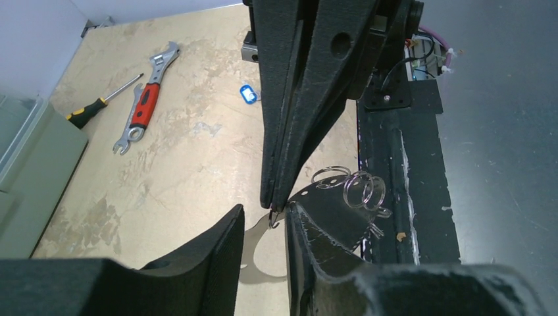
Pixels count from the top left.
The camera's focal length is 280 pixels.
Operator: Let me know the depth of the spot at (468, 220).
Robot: About 0.346 metres.
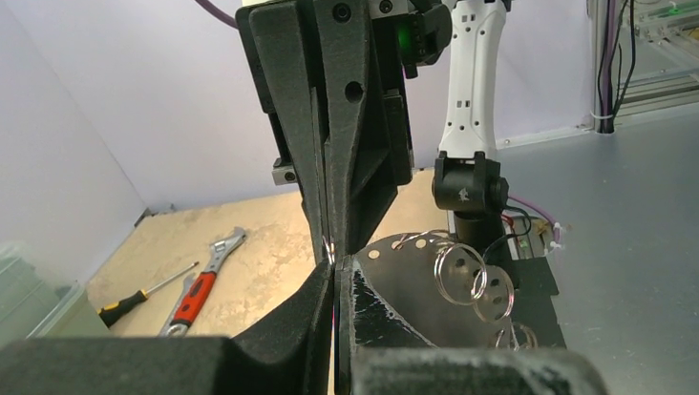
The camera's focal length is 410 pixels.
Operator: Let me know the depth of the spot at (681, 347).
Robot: About 0.392 metres.
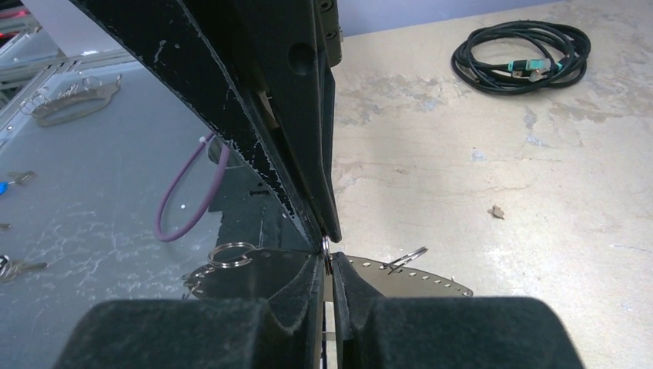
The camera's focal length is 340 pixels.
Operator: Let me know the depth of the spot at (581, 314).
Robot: About 0.258 metres.
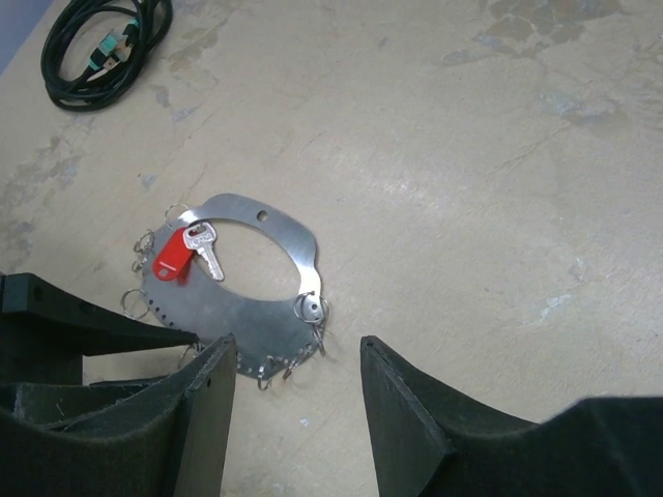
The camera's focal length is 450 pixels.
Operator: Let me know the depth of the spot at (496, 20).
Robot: About 0.335 metres.
